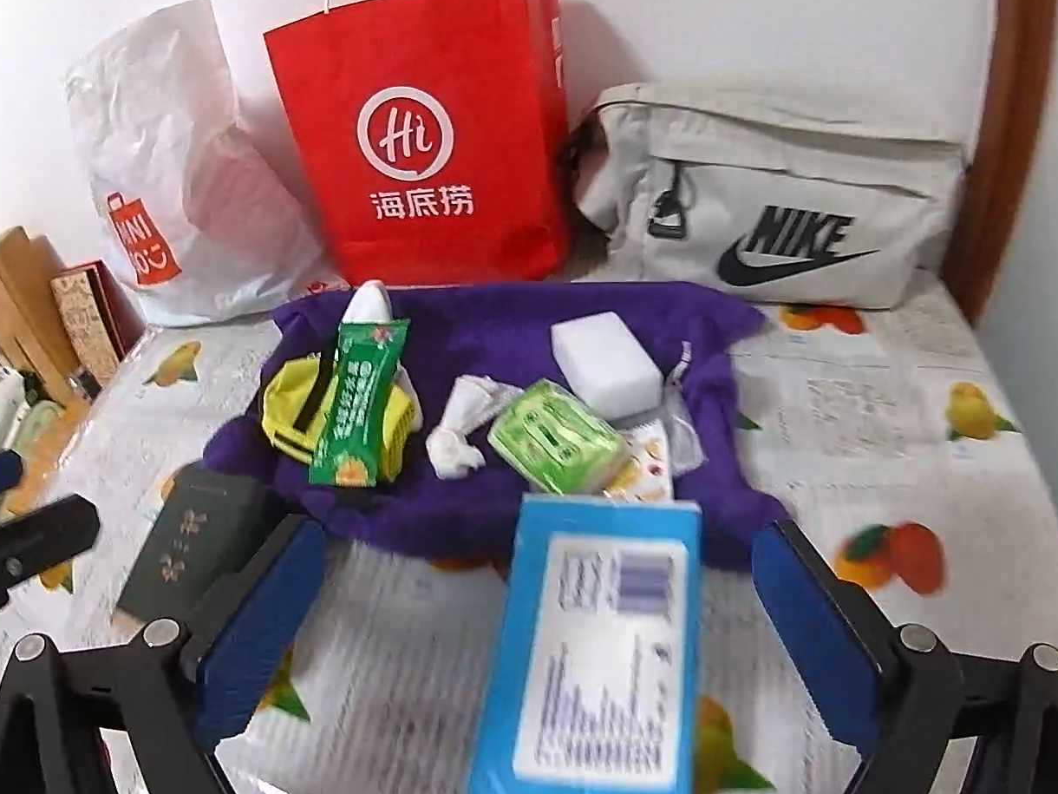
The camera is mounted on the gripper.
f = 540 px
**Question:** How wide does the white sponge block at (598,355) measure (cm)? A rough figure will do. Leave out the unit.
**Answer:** 5

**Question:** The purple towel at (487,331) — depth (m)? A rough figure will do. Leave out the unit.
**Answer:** 0.44

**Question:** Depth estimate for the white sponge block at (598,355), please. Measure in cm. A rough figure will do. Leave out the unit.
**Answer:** 35

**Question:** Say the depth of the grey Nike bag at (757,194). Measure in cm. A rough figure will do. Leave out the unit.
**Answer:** 38

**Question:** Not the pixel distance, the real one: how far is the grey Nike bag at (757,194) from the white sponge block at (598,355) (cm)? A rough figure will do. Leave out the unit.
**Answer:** 19

